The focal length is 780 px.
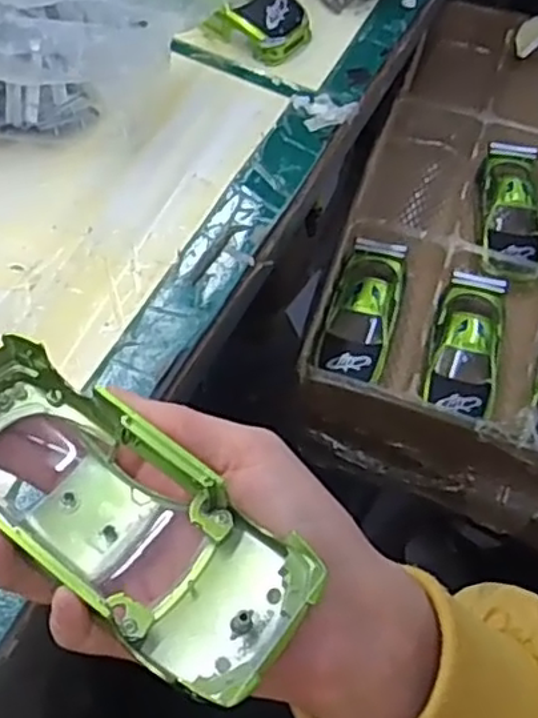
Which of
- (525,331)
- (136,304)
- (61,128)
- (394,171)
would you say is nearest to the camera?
(136,304)

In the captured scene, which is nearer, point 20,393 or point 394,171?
point 20,393

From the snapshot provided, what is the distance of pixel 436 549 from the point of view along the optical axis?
102.2 centimetres

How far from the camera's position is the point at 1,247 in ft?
1.419

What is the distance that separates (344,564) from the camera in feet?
0.755

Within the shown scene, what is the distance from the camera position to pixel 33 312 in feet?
1.357

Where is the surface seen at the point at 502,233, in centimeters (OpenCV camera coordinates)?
(19.8, -10.6, 67.4)

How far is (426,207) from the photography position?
71.5 centimetres

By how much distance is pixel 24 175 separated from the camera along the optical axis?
45.9cm

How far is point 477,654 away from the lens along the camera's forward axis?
25.2 centimetres

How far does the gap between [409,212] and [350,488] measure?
0.419m

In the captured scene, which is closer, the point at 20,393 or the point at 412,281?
the point at 20,393

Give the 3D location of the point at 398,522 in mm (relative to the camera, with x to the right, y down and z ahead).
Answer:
(169, 217, 1030)

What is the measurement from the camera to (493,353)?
57.8cm

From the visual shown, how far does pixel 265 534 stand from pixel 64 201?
0.288 meters

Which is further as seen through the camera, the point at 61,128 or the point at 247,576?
the point at 61,128

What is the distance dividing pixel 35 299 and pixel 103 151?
0.112 metres

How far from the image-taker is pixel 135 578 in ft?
0.816

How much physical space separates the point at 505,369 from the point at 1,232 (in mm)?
389

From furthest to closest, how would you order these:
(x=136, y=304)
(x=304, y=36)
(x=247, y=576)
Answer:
(x=304, y=36) > (x=136, y=304) > (x=247, y=576)

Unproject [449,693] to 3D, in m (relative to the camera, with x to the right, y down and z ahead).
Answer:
(0.054, 0.102, 0.237)

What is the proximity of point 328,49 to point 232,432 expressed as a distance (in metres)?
0.383

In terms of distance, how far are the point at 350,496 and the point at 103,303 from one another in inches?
26.12
